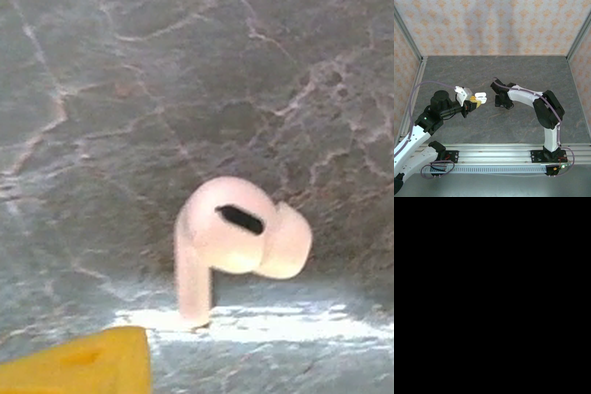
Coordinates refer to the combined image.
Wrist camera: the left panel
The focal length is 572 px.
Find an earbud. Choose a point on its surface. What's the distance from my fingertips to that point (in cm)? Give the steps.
Where the fingertips would meet: pixel (275, 353), depth ≈ 9.3 cm
Earbud: pixel (235, 246), depth ≈ 10.4 cm
Ahead = object depth − fingertip depth = 10.4 − 9.3 = 1.1 cm
Right of the fingertips ≈ -0.7 cm
Down from the fingertips ≈ -1.6 cm
Distance = √(ahead² + right² + down²) = √(1.1² + (-0.7)² + (-1.6)²) = 2.1 cm
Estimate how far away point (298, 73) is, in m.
0.098
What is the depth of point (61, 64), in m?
0.101
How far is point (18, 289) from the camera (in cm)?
11.3
